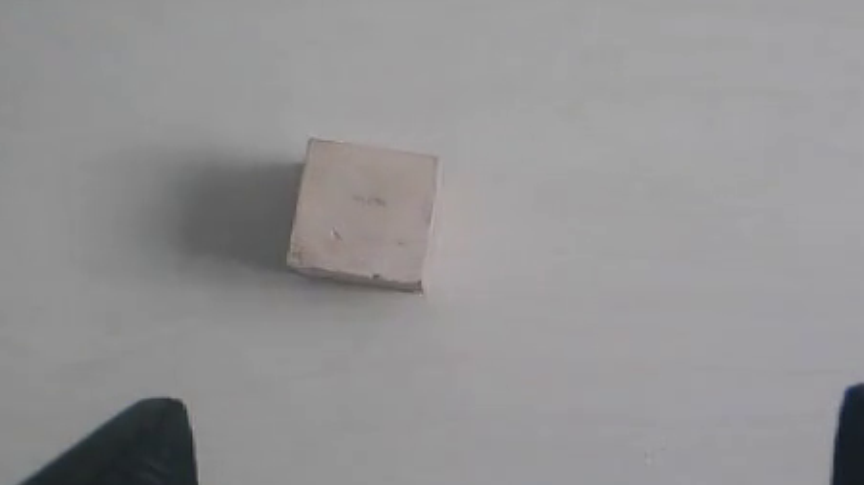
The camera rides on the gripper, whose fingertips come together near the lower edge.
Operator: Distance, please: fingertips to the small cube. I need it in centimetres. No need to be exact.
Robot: ~17 cm.
